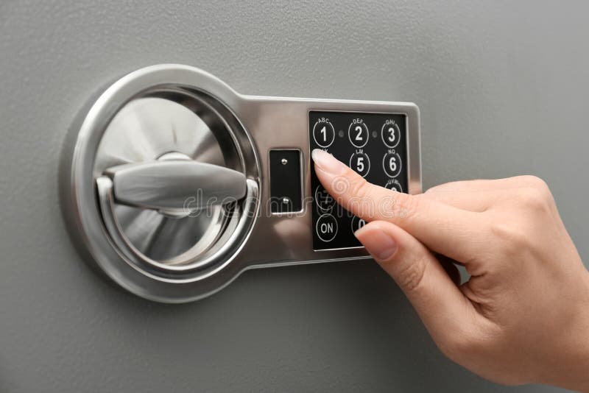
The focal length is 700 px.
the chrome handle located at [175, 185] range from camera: 31.5 cm
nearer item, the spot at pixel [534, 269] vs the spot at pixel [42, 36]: The spot at pixel [42, 36]
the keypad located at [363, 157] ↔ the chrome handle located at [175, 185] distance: 11.2 cm
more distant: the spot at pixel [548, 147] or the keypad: The spot at pixel [548, 147]
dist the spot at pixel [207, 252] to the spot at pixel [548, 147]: 24.8 cm
